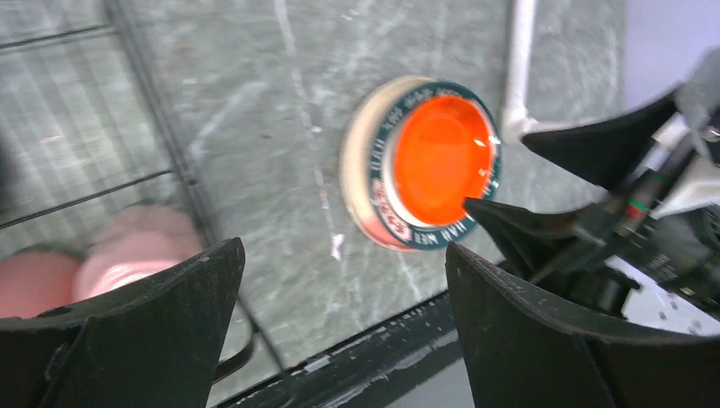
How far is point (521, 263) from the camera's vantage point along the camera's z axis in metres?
0.270

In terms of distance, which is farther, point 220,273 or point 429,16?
point 429,16

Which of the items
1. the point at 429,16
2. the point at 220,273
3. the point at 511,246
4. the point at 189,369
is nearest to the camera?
the point at 189,369

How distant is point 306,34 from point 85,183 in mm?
242

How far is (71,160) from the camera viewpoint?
29.6 cm

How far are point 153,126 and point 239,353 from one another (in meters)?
0.245

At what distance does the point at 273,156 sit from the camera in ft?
1.225

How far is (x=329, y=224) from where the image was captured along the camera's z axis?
0.416 m

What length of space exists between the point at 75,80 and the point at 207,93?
0.322 feet

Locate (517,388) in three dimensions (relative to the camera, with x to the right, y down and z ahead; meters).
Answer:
(0.036, 0.041, 0.082)

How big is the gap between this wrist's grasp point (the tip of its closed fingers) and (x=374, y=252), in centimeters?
30.6

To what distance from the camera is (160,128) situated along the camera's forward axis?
12.67 inches

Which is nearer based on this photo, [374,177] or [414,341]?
[374,177]

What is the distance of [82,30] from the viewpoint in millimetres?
285

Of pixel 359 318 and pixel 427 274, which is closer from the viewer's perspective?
pixel 359 318

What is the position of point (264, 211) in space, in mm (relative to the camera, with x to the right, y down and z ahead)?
(-97, 5, 378)

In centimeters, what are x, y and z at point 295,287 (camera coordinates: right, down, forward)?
(-7.1, 9.1, 41.0)

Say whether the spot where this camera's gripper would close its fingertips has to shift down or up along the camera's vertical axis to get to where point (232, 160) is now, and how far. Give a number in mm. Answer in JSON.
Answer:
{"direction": "up", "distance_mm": 62}

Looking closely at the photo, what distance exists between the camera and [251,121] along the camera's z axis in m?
0.357

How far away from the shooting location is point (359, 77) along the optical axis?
403mm

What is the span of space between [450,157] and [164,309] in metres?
0.401

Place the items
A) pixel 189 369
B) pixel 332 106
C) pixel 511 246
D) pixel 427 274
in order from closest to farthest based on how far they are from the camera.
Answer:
pixel 189 369 < pixel 511 246 < pixel 332 106 < pixel 427 274

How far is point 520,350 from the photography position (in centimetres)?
8.0

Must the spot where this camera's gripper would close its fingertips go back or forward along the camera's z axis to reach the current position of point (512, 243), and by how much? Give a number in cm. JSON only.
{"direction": "forward", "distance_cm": 11.6}

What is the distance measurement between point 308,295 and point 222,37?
0.278 m

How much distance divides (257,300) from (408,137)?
240 mm

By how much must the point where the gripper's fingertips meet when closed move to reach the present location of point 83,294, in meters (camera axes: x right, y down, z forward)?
(-0.154, 0.034, 0.061)
